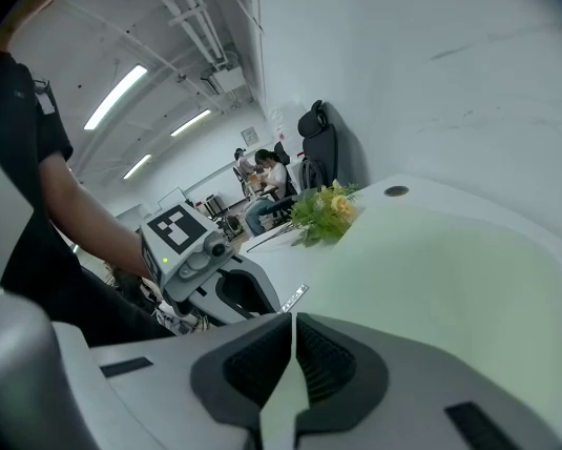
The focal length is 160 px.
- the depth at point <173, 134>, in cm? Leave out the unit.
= 361.4
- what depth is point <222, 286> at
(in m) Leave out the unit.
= 0.180
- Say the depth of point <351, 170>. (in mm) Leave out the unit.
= 866
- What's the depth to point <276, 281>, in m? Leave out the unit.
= 0.300
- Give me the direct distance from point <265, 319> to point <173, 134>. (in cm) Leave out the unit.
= 521.0
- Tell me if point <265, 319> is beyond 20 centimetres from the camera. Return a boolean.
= false
